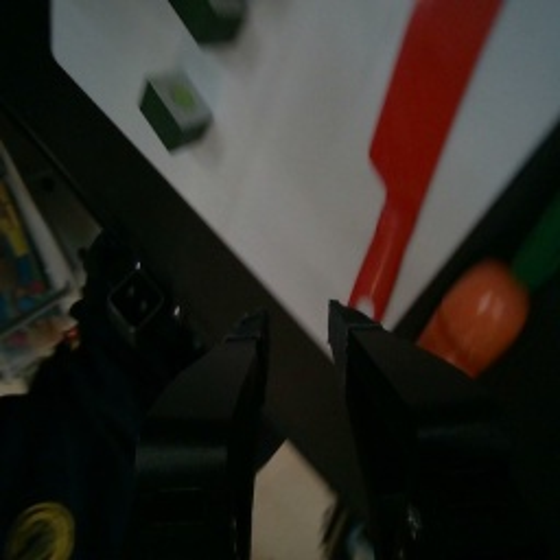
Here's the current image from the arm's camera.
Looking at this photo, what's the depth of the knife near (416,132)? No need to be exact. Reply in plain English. The camera is 19 centimetres from the knife near (416,132).
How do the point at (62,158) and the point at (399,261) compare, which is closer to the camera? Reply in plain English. The point at (399,261).
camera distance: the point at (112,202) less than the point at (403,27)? no
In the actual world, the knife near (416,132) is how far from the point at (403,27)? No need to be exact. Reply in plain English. I get 4 centimetres.
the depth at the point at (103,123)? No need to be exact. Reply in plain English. It's 33 centimetres away.
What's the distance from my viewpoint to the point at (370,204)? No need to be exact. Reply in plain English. Its depth is about 22 centimetres.
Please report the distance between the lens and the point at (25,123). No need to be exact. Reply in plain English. That's 40 centimetres.
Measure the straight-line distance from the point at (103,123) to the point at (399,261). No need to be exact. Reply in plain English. approx 29 centimetres
